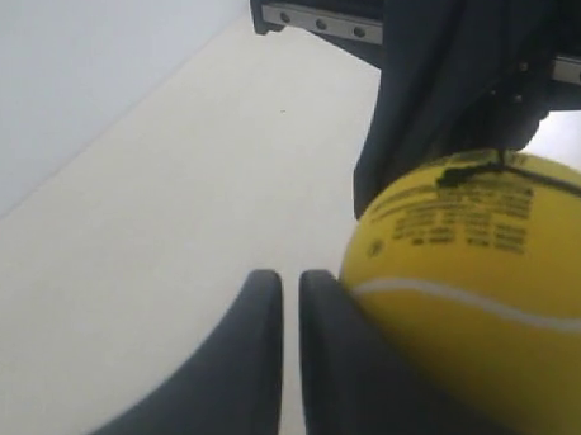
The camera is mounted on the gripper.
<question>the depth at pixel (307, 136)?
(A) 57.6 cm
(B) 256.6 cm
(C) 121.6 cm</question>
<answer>(A) 57.6 cm</answer>
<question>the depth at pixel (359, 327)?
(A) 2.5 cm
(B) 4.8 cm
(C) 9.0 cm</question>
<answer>(C) 9.0 cm</answer>
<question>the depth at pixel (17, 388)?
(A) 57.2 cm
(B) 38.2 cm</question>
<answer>(B) 38.2 cm</answer>
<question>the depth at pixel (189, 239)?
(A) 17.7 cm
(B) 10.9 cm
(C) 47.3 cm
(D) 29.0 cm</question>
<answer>(C) 47.3 cm</answer>
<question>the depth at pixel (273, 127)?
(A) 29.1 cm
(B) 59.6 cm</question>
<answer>(B) 59.6 cm</answer>
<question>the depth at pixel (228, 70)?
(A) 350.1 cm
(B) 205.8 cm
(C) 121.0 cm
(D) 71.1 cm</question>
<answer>(D) 71.1 cm</answer>
